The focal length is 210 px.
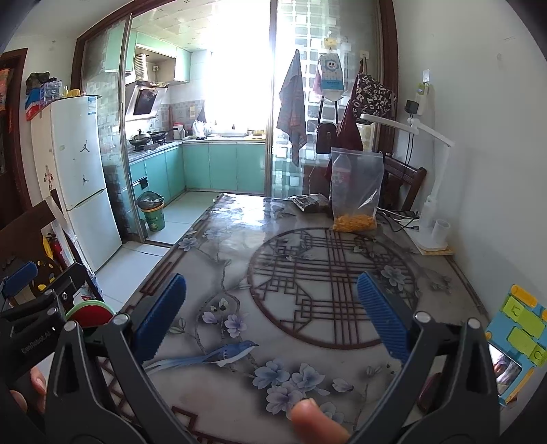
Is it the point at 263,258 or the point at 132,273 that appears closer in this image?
the point at 263,258

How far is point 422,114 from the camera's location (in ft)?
2.309

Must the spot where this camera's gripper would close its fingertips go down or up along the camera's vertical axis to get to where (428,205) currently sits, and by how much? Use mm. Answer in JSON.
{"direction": "up", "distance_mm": 70}

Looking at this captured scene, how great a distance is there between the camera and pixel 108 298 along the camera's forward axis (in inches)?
44.12

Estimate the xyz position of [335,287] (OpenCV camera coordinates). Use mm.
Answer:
(142, 165, 443)

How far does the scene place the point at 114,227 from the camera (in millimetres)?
1582

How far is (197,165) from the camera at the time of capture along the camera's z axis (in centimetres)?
284.3

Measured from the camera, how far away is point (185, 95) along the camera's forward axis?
2.869 m

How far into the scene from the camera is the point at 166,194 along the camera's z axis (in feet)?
8.309

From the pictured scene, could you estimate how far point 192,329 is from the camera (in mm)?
328

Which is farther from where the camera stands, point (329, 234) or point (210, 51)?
point (210, 51)

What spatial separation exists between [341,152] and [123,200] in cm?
191.8

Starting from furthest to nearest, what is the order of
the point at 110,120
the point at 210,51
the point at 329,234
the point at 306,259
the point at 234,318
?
1. the point at 210,51
2. the point at 110,120
3. the point at 329,234
4. the point at 306,259
5. the point at 234,318

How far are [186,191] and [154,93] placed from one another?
1.567 meters

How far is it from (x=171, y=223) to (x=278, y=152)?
4.963 feet

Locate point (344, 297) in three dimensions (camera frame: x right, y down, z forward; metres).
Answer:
(0.155, 0.180, 0.413)

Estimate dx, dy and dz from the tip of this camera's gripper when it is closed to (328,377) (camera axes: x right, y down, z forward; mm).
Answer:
(88, 224, 122)

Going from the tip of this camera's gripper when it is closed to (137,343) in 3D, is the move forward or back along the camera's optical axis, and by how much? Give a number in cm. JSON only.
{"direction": "back", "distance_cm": 6.8}

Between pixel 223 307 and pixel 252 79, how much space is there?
10.383 ft

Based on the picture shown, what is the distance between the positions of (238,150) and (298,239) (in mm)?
2349

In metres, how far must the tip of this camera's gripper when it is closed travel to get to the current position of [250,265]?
0.392

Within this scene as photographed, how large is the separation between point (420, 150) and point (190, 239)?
1.002 m

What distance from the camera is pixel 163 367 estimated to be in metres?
0.244

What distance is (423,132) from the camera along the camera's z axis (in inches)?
28.22

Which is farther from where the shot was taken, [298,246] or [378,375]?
[298,246]

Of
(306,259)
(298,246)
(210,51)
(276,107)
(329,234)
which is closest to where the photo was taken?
(306,259)

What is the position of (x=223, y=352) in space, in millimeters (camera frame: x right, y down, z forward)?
(-82, 233, 293)
